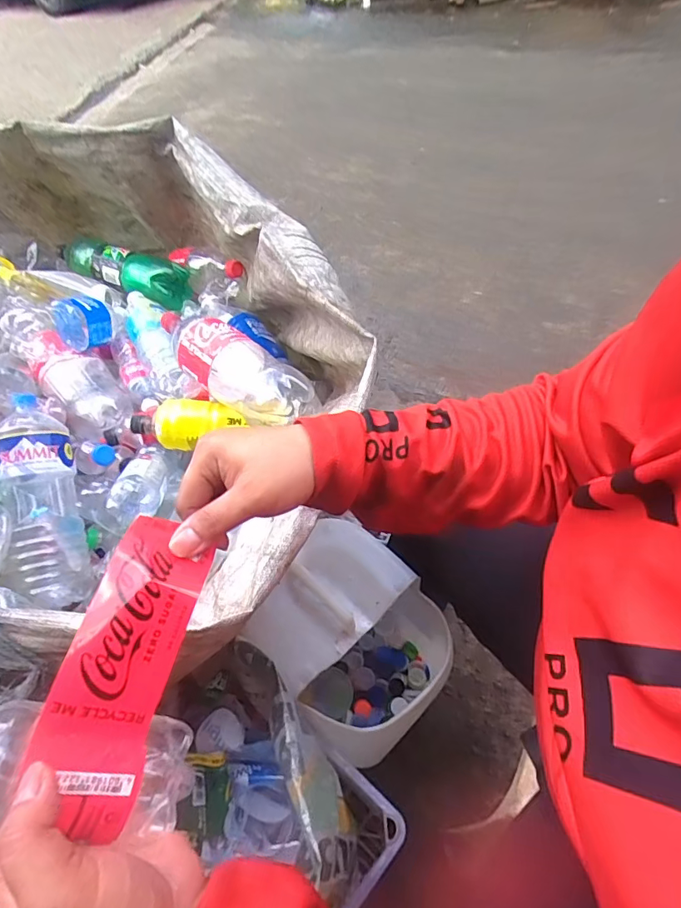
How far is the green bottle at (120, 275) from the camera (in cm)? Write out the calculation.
Edge pixels: (66, 246), (192, 298)
Actual size: about 26.3 cm
Apparent size = sqrt((192 - 66)^2 + (298 - 246)^2) = 136 px
Focal length: about 490 px
Distance = focal length * actual size / apparent size = 490 * 26.3 / 136 = 94.8 cm
